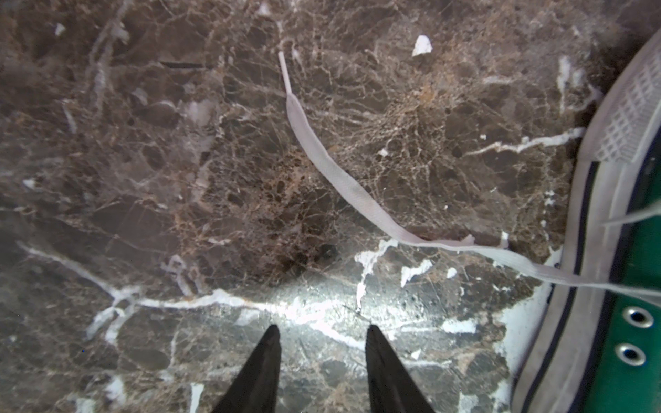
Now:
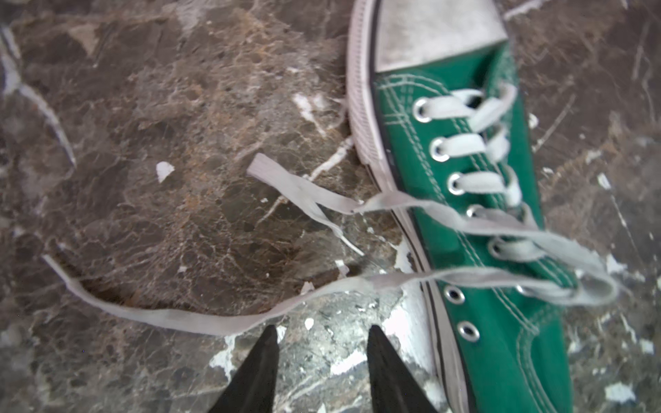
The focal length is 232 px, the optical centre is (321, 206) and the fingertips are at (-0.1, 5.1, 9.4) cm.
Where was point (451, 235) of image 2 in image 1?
out of view
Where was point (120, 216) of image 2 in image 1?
[361, 63]
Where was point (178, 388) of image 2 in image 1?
[317, 261]
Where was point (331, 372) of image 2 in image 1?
[442, 326]
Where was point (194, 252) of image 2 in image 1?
[402, 143]
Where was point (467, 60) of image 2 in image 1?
out of view
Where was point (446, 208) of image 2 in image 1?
out of view
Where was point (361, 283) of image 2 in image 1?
[509, 264]
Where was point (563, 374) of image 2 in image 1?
out of view
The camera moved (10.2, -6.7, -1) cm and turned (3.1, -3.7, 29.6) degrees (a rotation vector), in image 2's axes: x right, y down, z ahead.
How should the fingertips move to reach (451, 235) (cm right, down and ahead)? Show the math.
Match in image 1: out of view, so can't triangulate
Estimated depth ≈ 10.6 cm
Right of the camera = (x − centre x) × depth / focal length = (451 − 321) × 10.6 / 232 = 5.9 cm
Down from the camera = (y − centre y) × depth / focal length = (235 − 206) × 10.6 / 232 = 1.3 cm
Offset = (right, down, depth) − fingertips = (5.9, 1.3, 10.6) − (-0.1, 5.1, 9.4) = (6.0, -3.8, 1.2) cm
If I closed now, would that point be between the fingertips? no
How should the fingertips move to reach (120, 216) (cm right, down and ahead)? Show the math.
Match in image 1: (361, 63)
Lens distortion: small
Without the rotation = (361, 63) rotated by (-3.1, 3.7, -29.6) degrees = (303, 74)
Shift in x = 303 − 120 = 183 px
Pixels from centre = 303 − 321 = -18 px
Depth = (focal length × move right − pixels from centre × move ahead) / shift = (232 × 10.2 − (-18) × (-1)) / 183 = (2366.4 − 18) / 183 = 2348.4 / 183 = 12.8 cm
Right of the camera = (x − centre x) × depth / focal length = (120 − 321) × 12.8 / 232 = -11.1 cm
Down from the camera = (y − centre y) × depth / focal length = (216 − 206) × 12.8 / 232 = 0.6 cm
Offset = (right, down, depth) − fingertips = (-11.1, 0.6, 12.8) − (-0.1, 5.1, 9.4) = (-11.0, -4.5, 3.4) cm
If I closed now, would that point be between the fingertips? no
